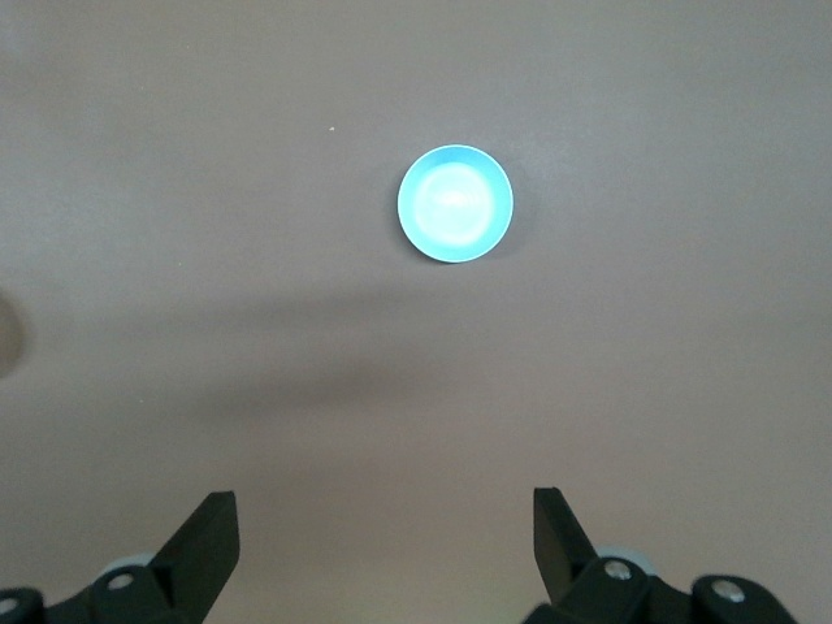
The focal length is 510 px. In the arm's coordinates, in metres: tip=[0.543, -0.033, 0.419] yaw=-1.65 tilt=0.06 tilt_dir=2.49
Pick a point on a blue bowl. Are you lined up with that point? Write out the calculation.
Blue bowl: at (456, 202)
Spot straight below the gripper: (417, 305)
Gap right in the image ≈ 0.046 m
Gap up in the image ≈ 0.116 m
Image right, in the arm's axes = (cos(yaw), sin(yaw)) = (cos(-1.65), sin(-1.65)) = (-0.079, -0.997)
Image up, in the arm's axes = (-sin(yaw), cos(yaw)) = (0.997, -0.079)
Move = gap right · image right + gap up · image up = 0.046 · (-0.079, -0.997) + 0.116 · (0.997, -0.079) = (0.112, -0.055) m
Goal = tip + move = (0.543, -0.033) + (0.112, -0.055) = (0.655, -0.088) m
Length of the move = √(0.112² + (-0.055)²) = 0.125 m
Lined up (within 0.02 m)? 0.125 ≥ 0.02, so no
